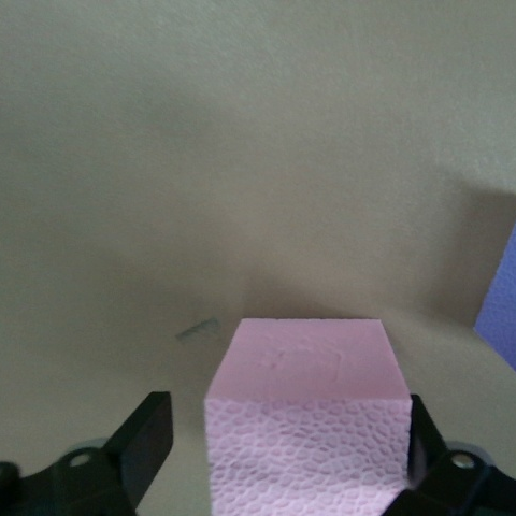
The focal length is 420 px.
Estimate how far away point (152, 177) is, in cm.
16.5
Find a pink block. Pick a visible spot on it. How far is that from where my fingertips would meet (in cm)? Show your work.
Where the fingertips would meet: pixel (284, 420), depth: about 16.4 cm
Pink block: pixel (309, 398), depth: about 11.9 cm
Ahead = object depth - fingertip depth = 11.9 - 16.4 = -4.5 cm
Right of the fingertips: about 1.0 cm
Down from the fingertips: about -2.3 cm
Distance = sqrt(ahead^2 + right^2 + down^2) = sqrt((-4.5)^2 + 1.0^2 + (-2.3)^2) = 5.2 cm
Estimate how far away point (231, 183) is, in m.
0.165
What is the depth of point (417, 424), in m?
0.128
